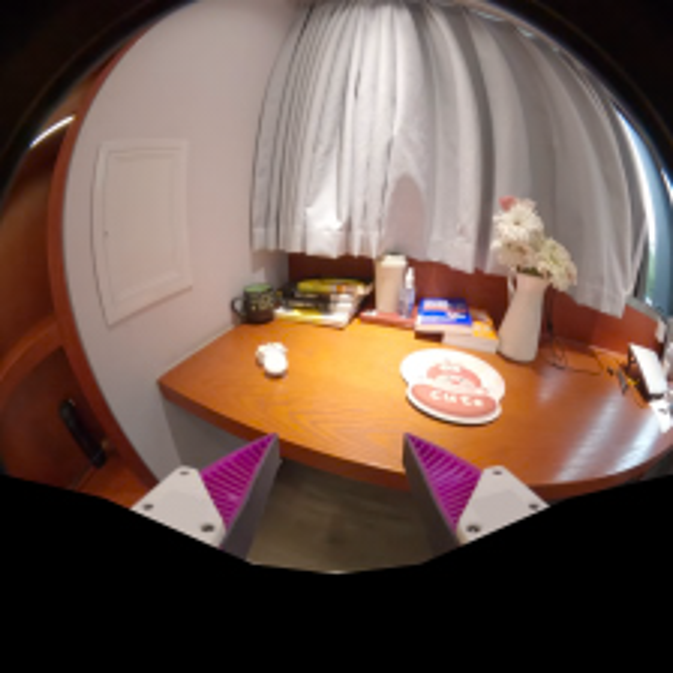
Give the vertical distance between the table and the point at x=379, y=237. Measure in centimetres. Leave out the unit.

24

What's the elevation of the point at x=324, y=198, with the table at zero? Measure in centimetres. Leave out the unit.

34

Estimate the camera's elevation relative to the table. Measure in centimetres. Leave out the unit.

29

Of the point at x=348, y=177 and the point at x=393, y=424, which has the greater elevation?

point at x=348, y=177

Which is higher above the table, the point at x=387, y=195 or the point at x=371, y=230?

point at x=387, y=195

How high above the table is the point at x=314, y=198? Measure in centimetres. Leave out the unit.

34

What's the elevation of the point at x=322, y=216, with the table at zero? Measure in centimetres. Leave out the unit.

29

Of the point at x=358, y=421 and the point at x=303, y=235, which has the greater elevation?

point at x=303, y=235

